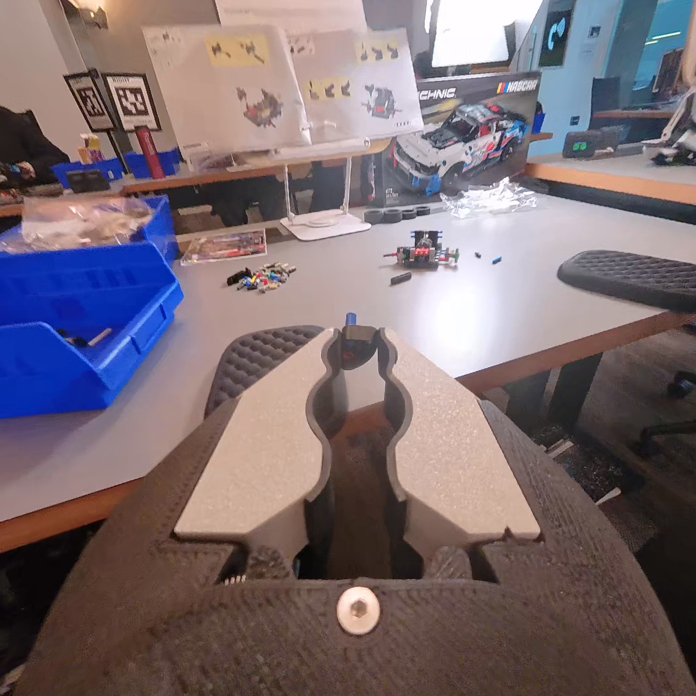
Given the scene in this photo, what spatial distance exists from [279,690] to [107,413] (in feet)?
1.245

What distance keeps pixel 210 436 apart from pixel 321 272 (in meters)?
0.549

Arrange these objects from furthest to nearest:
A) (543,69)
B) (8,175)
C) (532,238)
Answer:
(543,69) > (8,175) > (532,238)

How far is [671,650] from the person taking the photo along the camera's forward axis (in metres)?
0.046

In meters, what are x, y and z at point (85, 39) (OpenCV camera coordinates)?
(-3.041, -3.560, 4.485)

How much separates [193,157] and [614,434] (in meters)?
1.409

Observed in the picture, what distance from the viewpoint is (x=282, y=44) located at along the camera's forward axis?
27.01 inches

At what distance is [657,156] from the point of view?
2.711 feet

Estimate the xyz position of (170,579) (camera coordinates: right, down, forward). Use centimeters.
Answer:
(-2.8, 3.7, 5.6)

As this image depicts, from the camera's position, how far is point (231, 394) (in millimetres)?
326

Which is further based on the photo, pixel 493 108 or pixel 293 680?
pixel 493 108

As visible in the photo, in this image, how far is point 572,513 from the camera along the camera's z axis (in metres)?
0.064

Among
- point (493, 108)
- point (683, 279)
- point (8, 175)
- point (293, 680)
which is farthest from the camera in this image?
point (8, 175)

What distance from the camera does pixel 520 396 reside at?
1044mm

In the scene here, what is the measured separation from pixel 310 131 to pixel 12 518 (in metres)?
0.743

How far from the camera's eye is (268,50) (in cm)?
68.0

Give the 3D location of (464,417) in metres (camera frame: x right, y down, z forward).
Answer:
(0.030, 0.018, 0.088)

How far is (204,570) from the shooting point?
0.187 feet

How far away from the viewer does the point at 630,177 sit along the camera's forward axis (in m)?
0.742

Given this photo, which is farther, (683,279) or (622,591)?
(683,279)

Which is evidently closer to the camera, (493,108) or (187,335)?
(187,335)

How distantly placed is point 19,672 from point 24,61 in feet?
16.064

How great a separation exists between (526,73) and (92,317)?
3.338 feet
